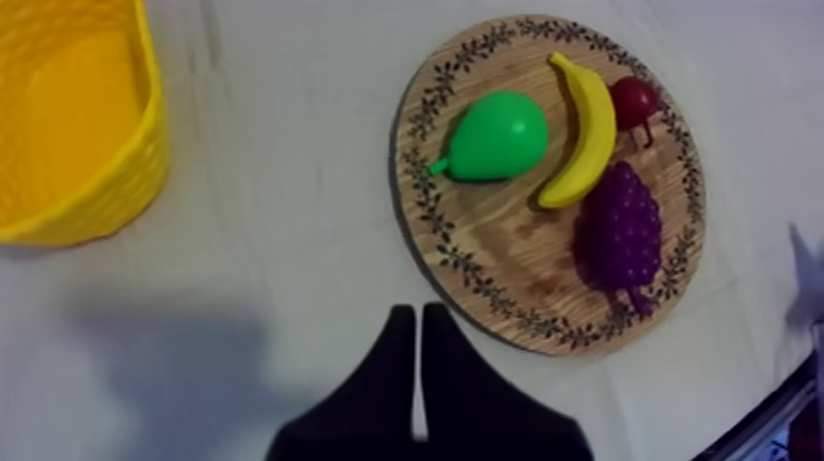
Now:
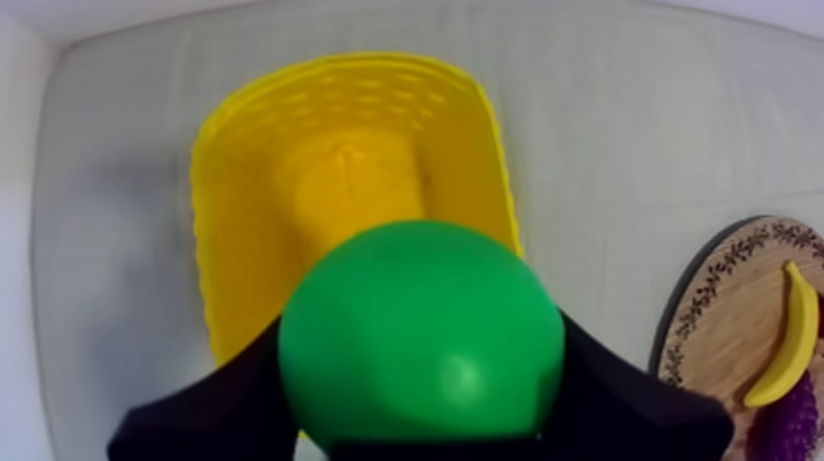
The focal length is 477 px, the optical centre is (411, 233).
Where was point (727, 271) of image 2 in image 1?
[463, 69]
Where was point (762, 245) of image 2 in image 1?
[507, 42]
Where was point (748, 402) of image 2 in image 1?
[544, 201]
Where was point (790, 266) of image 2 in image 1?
[555, 57]
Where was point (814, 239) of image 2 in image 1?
[585, 33]
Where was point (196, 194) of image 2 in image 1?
out of view
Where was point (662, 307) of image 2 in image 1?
[391, 117]
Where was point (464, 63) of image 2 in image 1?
out of view
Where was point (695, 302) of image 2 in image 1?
[427, 102]
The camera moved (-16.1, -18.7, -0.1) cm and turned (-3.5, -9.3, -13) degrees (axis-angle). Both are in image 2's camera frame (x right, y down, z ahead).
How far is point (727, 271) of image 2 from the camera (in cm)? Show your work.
Same point in image 1: (463, 69)
Lens distortion: too large to triangulate
Estimated depth ≈ 38.5 cm
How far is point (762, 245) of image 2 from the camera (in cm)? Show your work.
Same point in image 1: (507, 42)
Lens distortion: too large to triangulate
Estimated depth ≈ 38.9 cm
